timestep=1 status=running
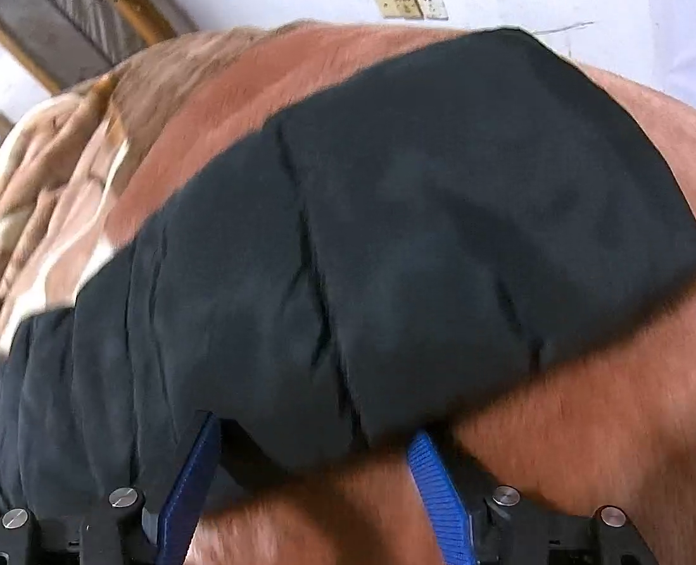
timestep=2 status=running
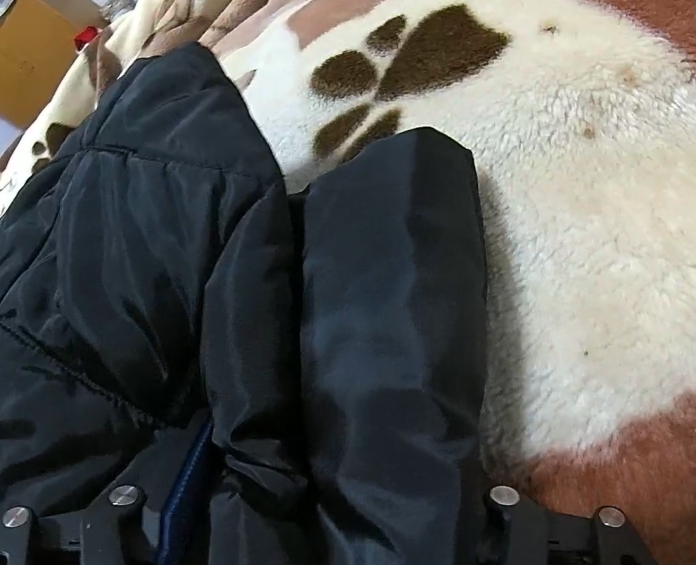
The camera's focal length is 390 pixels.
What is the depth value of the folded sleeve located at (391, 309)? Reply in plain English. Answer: Seen from the camera, the folded sleeve located at (391, 309) lies at a depth of 8.8 cm.
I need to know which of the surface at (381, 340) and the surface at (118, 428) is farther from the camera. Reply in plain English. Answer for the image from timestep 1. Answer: Seen from the camera, of the surface at (381, 340) and the surface at (118, 428) the further one is the surface at (118, 428).
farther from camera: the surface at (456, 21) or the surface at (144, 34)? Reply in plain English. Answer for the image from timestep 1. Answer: Out of the surface at (456, 21) and the surface at (144, 34), the one further from the camera is the surface at (144, 34).
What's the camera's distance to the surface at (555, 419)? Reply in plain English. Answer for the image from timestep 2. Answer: The photo places the surface at (555, 419) at a depth of 8.5 cm.
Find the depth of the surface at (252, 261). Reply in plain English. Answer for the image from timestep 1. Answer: From the look of it, the surface at (252, 261) is 12.4 cm from the camera.
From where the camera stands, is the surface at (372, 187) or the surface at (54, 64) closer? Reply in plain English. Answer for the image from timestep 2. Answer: Comparing the surface at (372, 187) with the surface at (54, 64), the nearer to the camera is the surface at (372, 187).
